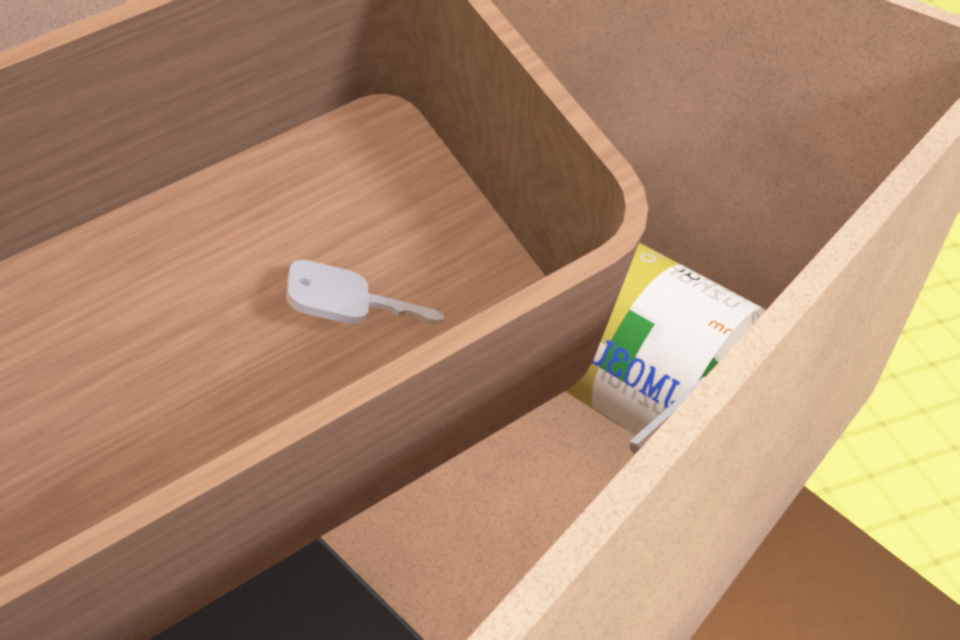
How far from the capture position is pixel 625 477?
19.9 cm

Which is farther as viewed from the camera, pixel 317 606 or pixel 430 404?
pixel 317 606

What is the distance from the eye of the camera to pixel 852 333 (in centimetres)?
30.5

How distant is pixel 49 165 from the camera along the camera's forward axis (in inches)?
12.08

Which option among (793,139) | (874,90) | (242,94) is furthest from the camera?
(793,139)

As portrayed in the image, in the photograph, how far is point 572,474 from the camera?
0.402 m

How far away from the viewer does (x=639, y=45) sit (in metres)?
0.409

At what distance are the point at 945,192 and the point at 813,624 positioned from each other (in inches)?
6.19

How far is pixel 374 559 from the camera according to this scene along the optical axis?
37.3cm

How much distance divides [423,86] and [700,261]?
16.5 centimetres

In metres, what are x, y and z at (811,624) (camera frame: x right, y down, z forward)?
(0.118, 0.108, 0.361)

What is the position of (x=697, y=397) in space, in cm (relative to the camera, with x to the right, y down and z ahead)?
(4.6, 1.6, 21.4)

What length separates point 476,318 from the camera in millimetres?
244

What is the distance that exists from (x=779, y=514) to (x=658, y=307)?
0.093 metres

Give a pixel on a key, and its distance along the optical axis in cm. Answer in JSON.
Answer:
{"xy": [343, 295], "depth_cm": 31.6}

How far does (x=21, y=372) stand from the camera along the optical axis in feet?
1.022

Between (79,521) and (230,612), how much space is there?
0.077m
